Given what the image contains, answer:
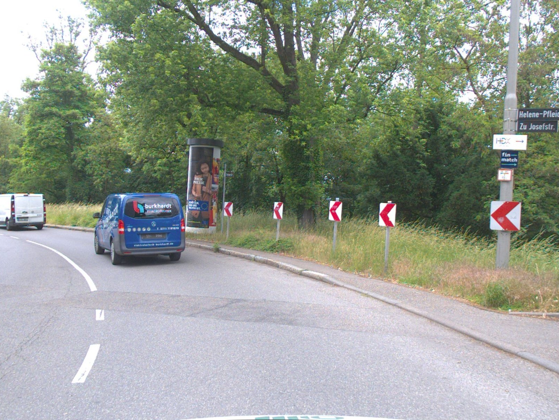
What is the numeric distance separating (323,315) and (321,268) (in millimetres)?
5040

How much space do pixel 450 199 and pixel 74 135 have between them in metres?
37.1

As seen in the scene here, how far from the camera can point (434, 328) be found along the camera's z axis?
729 cm

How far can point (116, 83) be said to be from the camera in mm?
19640

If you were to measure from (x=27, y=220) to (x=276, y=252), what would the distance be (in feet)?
61.2

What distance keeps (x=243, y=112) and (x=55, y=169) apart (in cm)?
3558

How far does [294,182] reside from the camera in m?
22.3

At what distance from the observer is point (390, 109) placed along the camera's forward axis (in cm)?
1990

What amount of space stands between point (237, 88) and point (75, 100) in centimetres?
2995

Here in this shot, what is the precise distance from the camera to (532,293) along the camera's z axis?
349 inches

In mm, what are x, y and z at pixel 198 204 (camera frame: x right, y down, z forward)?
(-3525, -244, 24459)

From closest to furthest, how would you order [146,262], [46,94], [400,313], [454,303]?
[400,313], [454,303], [146,262], [46,94]

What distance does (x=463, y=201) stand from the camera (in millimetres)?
18160

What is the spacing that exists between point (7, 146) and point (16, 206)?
98.5 feet

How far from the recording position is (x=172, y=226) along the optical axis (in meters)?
14.7

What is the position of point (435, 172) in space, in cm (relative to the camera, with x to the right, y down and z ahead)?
(563, -130, 2038)

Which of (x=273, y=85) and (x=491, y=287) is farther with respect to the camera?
(x=273, y=85)

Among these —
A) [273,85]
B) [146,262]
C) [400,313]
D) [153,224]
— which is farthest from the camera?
[273,85]

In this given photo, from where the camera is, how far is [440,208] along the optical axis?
20440 millimetres

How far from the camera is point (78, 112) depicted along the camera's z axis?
45247mm

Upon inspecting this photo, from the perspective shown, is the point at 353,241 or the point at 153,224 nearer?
the point at 153,224

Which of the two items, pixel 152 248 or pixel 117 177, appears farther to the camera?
pixel 117 177

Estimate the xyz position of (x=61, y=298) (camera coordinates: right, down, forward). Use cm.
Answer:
(-394, 152, 1013)
